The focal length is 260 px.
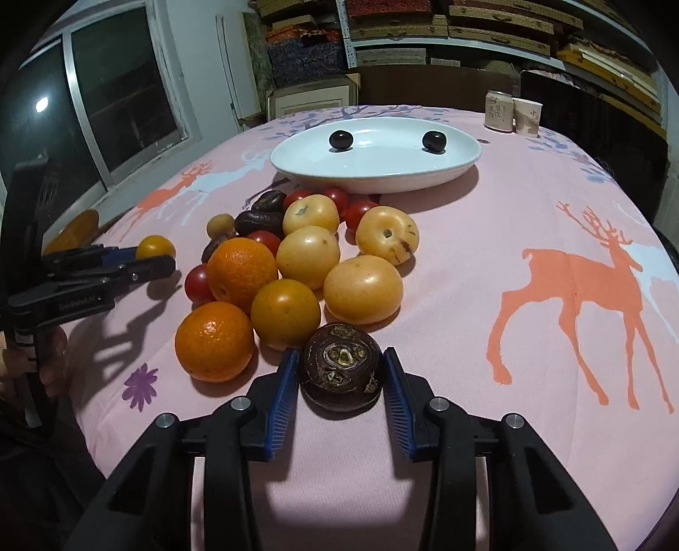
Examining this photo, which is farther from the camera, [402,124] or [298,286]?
[402,124]

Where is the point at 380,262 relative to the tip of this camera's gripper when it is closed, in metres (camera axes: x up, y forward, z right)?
(0.051, 0.012, 0.020)

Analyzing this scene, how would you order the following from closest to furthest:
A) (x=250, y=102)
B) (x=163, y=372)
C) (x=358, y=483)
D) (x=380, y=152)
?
(x=358, y=483)
(x=163, y=372)
(x=380, y=152)
(x=250, y=102)

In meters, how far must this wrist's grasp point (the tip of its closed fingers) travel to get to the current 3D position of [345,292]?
0.035

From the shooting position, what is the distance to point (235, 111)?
4.174ft

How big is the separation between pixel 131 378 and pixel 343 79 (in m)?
1.595

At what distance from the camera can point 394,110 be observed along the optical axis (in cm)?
54.7

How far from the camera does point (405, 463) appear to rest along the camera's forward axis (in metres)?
0.091

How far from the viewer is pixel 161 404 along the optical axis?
0.391ft

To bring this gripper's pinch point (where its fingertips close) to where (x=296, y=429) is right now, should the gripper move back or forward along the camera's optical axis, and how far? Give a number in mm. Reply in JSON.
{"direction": "back", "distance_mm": 20}

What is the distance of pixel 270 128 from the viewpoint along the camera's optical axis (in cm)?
55.7

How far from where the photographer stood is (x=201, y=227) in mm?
258

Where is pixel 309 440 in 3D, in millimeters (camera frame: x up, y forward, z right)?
(-69, 105, -15)

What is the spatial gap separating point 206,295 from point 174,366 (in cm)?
5.3

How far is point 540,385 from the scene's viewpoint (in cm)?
10.0

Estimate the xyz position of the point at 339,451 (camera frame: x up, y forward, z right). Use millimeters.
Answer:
(-72, 100, -1)

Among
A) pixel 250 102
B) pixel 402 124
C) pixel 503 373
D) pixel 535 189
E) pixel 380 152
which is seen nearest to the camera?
pixel 503 373

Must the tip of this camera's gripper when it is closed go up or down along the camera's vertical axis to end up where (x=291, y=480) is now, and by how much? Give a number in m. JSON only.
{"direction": "down", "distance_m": 0.048}

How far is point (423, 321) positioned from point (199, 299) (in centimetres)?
14.5

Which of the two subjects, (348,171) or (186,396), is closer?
(186,396)

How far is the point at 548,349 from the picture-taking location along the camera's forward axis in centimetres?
11.3

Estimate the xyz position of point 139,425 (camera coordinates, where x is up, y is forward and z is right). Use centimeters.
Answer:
(-8.4, 10.8, -12.4)

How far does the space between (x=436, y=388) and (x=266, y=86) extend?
6.503 ft

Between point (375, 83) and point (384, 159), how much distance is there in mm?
1253

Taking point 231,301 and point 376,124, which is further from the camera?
point 376,124

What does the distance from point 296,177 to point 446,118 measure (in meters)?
0.462

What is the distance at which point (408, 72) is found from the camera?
980mm
